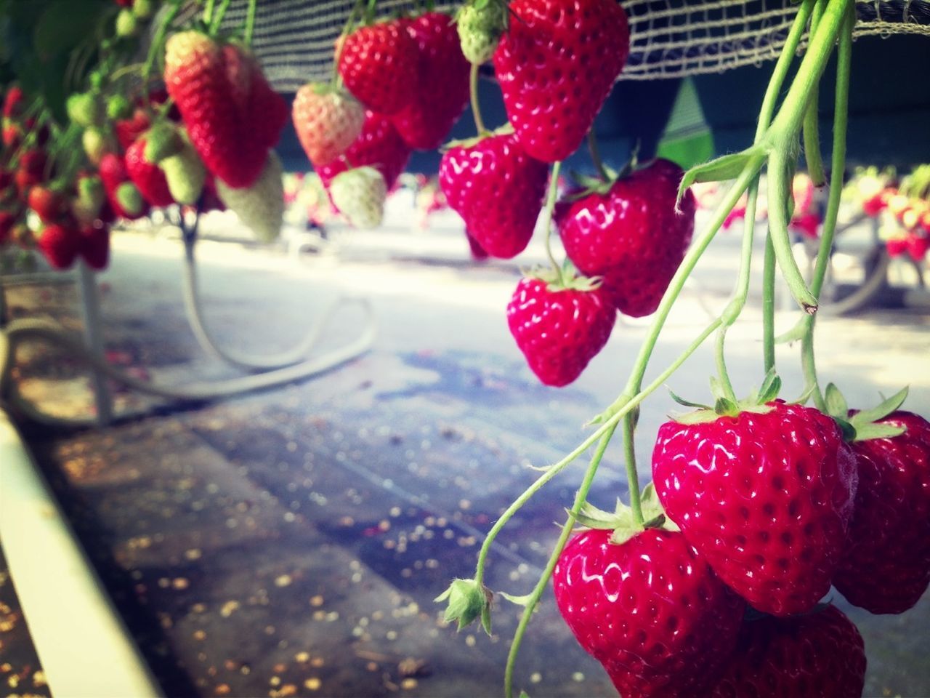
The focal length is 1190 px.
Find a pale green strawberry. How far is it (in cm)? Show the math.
Location: (259, 200)
Edge pixels: (255, 233), (269, 151)
Size in the image = sqrt((269 - 255)^2 + (233 - 151)^2) = 83 px
Actual size ≈ 3.0 cm
Depth = focal length * actual size / size in the image = 1190 * 3.0 / 83 = 43.0 cm
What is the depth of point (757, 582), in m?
0.23
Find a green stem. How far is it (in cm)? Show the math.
Location: (586, 446)
Edge pixels: (474, 574), (720, 319)
Size in the image = sqrt((720 - 474)^2 + (574 - 319)^2) = 354 px
Actual size ≈ 6.6 cm
Depth = focal length * actual size / size in the image = 1190 * 6.6 / 354 = 22.2 cm
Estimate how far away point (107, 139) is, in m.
0.52
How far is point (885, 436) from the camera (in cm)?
26.0
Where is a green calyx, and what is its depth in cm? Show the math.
Location: (626, 518)
Edge pixels: (575, 522), (664, 514)
Size in the image = sqrt((664 - 575)^2 + (522 - 514)^2) = 89 px
Actual size ≈ 2.0 cm
Depth = focal length * actual size / size in the image = 1190 * 2.0 / 89 = 26.7 cm
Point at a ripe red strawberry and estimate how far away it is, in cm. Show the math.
Location: (761, 500)
Edge pixels: (693, 414), (829, 589)
Size in the image = sqrt((829 - 693)^2 + (589 - 414)^2) = 222 px
Actual size ≈ 4.3 cm
Depth = focal length * actual size / size in the image = 1190 * 4.3 / 222 = 23.0 cm
